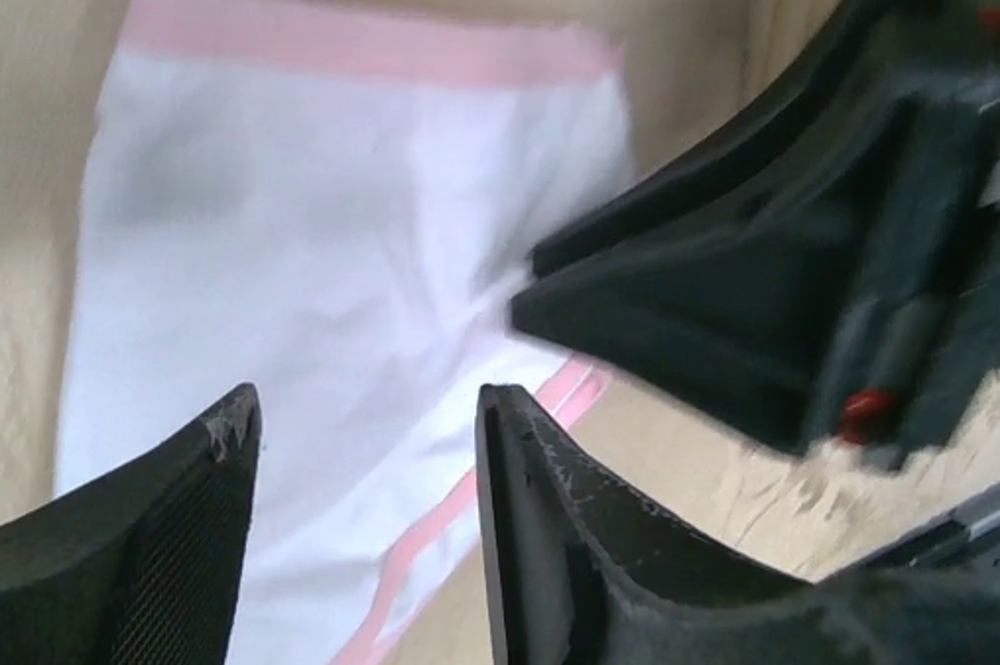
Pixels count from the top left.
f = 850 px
<question>How far is the fabric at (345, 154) from my fingertips? Tell me briefly.</question>
<answer>Straight-line range from the fingertips to the fabric: 8.5cm.</answer>
